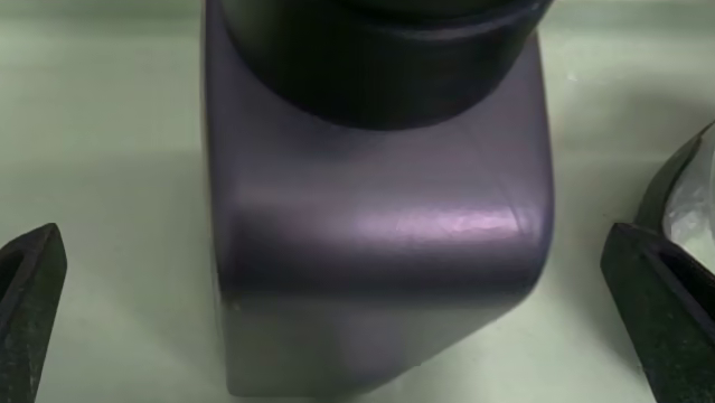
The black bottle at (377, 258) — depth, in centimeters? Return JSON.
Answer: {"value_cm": 7.5}
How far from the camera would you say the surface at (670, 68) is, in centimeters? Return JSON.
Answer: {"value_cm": 21.0}
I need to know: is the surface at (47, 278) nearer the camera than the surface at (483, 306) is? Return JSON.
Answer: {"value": false}
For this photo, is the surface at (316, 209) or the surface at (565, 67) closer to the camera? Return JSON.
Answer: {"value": "surface at (316, 209)"}
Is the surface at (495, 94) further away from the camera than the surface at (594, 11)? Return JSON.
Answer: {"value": false}
